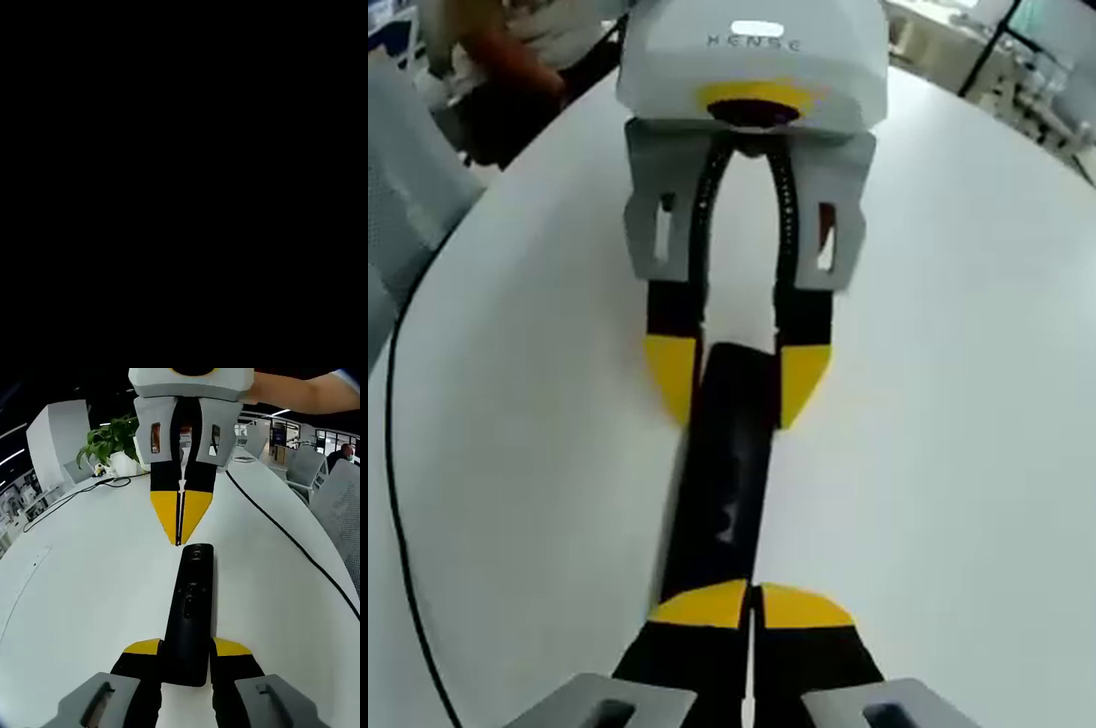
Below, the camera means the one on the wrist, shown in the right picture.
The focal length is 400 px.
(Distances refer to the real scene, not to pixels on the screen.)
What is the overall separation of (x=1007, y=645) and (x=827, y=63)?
284 millimetres

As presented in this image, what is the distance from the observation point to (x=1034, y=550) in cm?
17.8

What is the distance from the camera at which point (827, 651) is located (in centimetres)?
6.2

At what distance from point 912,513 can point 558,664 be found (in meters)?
0.193

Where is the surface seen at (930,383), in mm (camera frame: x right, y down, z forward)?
(118, 11, 218)

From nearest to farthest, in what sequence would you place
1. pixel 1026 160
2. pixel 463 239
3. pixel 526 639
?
1. pixel 526 639
2. pixel 463 239
3. pixel 1026 160

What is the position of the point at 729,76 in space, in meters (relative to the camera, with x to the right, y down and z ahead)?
(-0.001, -0.063, 0.071)

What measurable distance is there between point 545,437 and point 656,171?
132 millimetres

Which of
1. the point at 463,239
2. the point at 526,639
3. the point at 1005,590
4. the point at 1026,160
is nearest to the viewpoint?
the point at 526,639

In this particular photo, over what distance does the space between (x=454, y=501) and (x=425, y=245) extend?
0.189 m

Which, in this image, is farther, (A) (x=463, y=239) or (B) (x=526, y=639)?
(A) (x=463, y=239)

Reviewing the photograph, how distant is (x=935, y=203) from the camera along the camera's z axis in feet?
0.986

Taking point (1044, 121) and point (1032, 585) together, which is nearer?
point (1032, 585)

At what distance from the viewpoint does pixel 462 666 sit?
120 mm

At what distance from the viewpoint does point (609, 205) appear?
248 mm

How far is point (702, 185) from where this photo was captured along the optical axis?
5.51 inches

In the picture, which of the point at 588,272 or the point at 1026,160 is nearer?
the point at 588,272

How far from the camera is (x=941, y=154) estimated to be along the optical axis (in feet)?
1.142

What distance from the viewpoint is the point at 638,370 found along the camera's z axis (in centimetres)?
20.0

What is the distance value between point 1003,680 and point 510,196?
18.30 inches

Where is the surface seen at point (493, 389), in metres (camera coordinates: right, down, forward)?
(-0.126, 0.012, 0.186)

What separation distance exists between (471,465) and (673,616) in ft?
0.491

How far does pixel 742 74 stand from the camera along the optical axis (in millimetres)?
70
